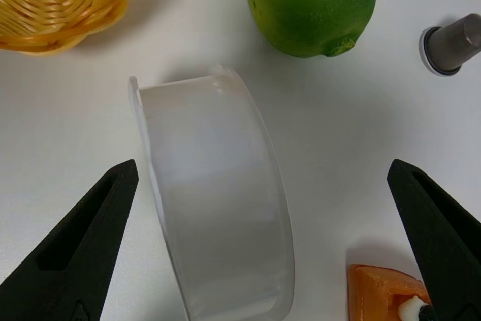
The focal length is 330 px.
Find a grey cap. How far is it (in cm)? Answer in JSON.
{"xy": [456, 41], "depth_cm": 20.8}
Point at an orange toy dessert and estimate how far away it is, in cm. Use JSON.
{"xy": [378, 309], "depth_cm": 18.4}
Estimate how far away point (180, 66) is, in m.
0.192
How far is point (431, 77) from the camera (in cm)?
23.2
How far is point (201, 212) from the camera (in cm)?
9.1
